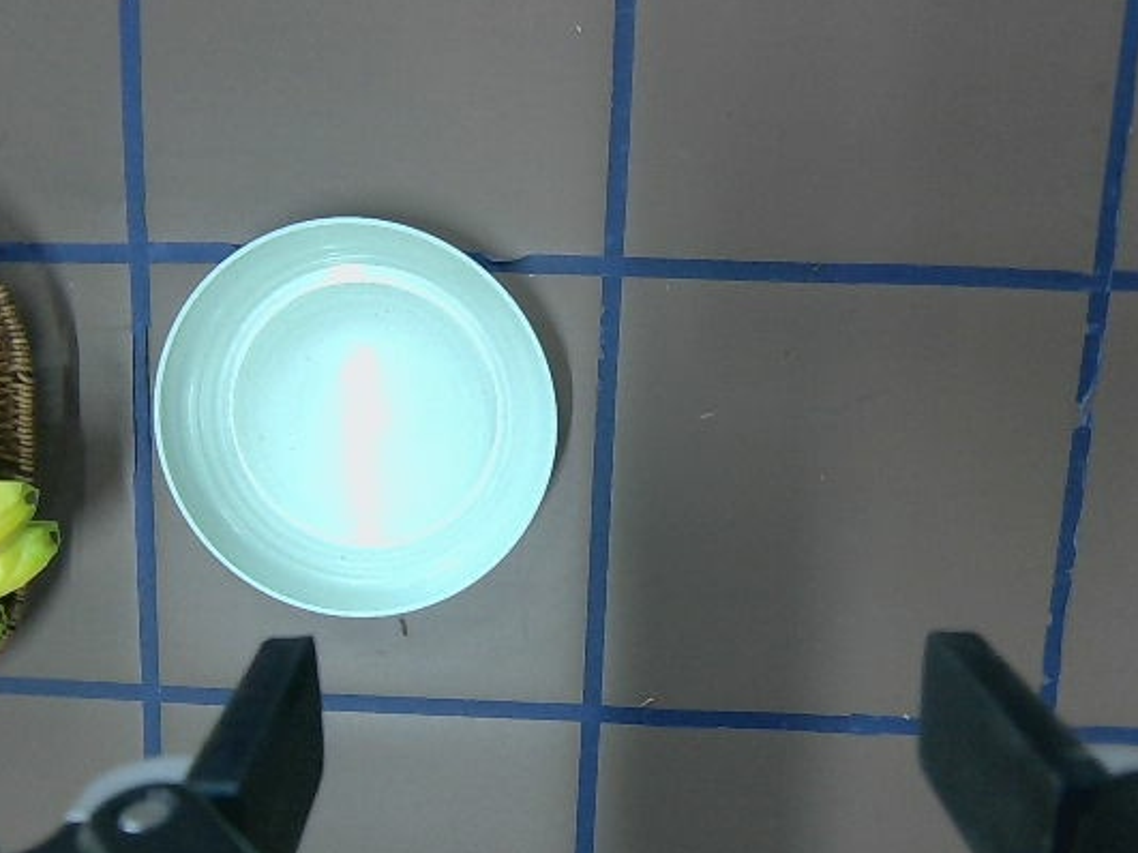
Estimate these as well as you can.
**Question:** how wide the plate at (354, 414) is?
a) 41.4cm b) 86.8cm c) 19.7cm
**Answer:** c)

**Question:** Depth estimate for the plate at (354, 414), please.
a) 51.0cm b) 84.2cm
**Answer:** a)

